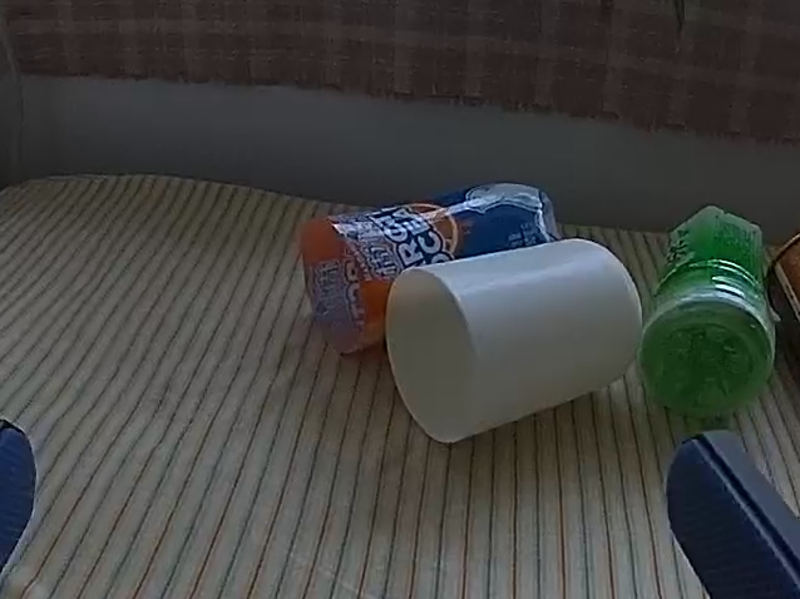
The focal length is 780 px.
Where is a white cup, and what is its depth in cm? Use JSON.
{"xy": [490, 340], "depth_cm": 28.3}
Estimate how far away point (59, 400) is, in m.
0.32
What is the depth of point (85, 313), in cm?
38.3
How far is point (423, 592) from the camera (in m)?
0.25
